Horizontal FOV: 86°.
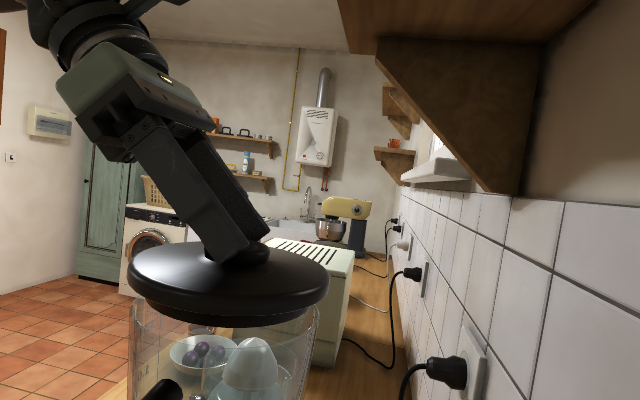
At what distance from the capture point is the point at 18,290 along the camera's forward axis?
9.820 feet

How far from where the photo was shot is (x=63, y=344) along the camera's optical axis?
2280 mm

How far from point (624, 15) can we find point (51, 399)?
250.4 cm

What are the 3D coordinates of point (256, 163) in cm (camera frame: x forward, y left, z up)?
(348.5, 64.3, 36.9)

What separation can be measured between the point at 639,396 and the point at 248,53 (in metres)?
3.740

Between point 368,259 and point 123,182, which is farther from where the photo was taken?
point 123,182

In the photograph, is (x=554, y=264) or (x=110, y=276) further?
(x=110, y=276)

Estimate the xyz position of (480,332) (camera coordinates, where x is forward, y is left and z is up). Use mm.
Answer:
(392, -183, -151)

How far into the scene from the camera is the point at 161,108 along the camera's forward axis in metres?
0.230

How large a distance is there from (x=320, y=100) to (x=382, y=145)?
0.716 m

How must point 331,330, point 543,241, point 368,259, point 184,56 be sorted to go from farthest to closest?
point 184,56, point 368,259, point 331,330, point 543,241

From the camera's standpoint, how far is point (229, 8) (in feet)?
8.868

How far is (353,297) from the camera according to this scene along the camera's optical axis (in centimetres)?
134.6

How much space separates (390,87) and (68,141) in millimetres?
3187

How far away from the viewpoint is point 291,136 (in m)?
3.408

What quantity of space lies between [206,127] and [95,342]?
270.8 centimetres

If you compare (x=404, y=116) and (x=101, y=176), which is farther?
(x=101, y=176)

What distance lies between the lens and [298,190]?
3.388 m

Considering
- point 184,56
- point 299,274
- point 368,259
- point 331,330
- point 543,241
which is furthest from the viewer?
point 184,56

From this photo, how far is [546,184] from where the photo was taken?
29.6 centimetres

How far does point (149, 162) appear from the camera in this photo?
0.744 ft

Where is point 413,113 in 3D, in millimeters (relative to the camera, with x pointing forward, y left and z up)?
(1628, -442, 409)

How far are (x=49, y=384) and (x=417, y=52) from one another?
249.4cm
